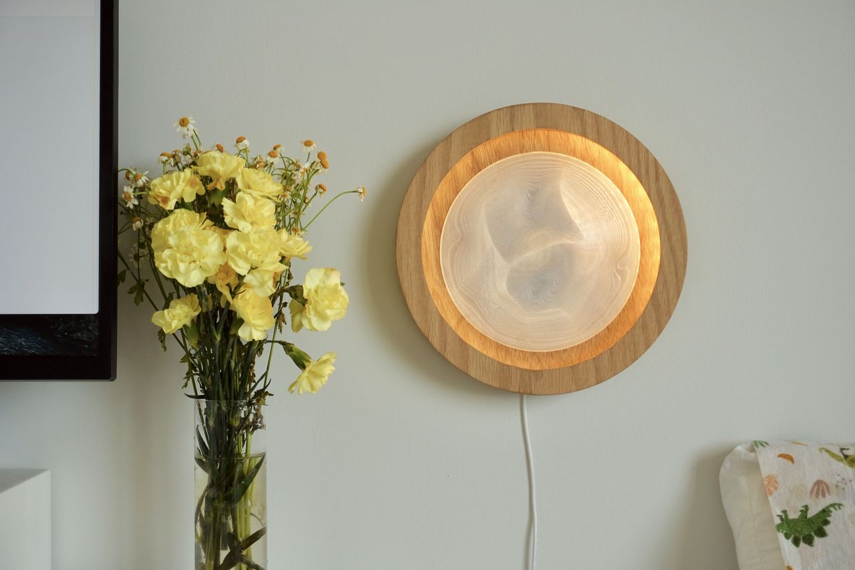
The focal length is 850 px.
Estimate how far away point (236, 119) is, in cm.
101.2
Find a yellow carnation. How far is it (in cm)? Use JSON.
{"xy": [191, 255], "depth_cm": 80.9}
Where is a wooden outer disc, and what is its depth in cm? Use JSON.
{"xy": [580, 146], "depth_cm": 102.0}
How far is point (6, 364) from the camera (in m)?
0.922
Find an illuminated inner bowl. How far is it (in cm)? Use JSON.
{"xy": [540, 250], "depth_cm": 101.0}
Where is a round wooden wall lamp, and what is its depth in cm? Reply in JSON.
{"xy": [542, 247], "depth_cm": 101.0}
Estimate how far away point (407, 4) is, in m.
1.025
